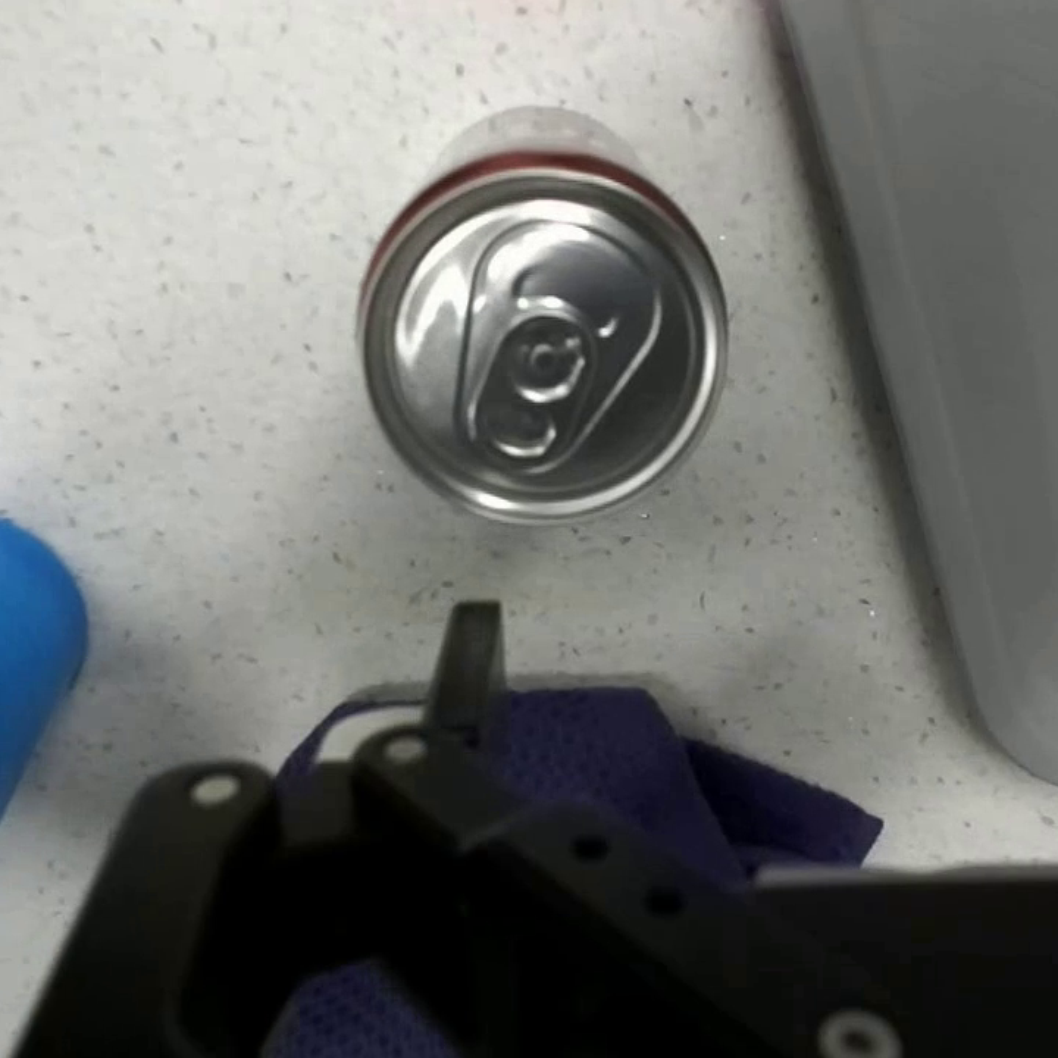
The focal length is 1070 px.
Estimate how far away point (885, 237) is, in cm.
23.8
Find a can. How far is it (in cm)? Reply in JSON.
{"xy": [540, 291], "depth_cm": 15.2}
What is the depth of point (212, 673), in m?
0.295
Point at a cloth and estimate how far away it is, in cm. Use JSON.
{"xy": [741, 817], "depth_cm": 31.1}
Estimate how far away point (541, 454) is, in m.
0.163
